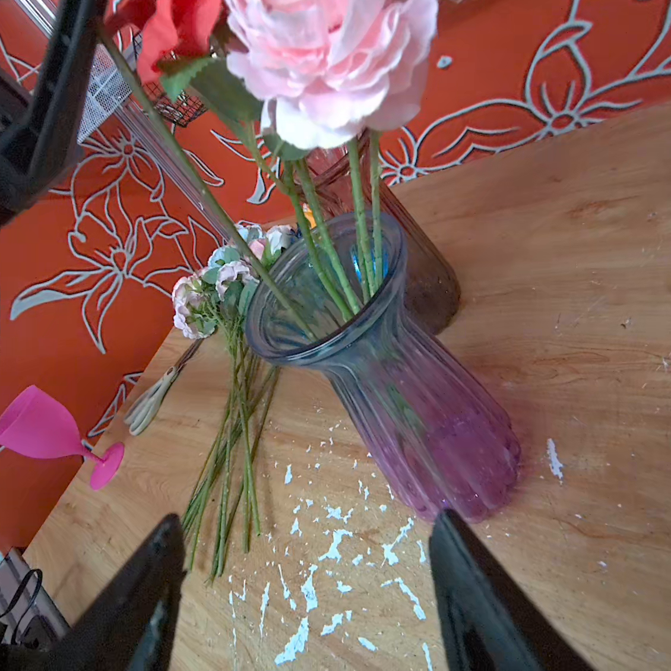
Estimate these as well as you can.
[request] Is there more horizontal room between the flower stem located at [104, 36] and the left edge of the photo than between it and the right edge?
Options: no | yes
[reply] no
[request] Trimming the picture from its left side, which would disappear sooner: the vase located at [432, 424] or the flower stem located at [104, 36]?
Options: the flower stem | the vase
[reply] the flower stem
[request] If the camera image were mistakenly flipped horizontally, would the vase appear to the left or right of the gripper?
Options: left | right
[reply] left
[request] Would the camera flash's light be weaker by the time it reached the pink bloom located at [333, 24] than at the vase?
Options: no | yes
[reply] no
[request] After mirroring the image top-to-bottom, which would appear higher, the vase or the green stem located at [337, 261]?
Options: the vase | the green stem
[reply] the vase
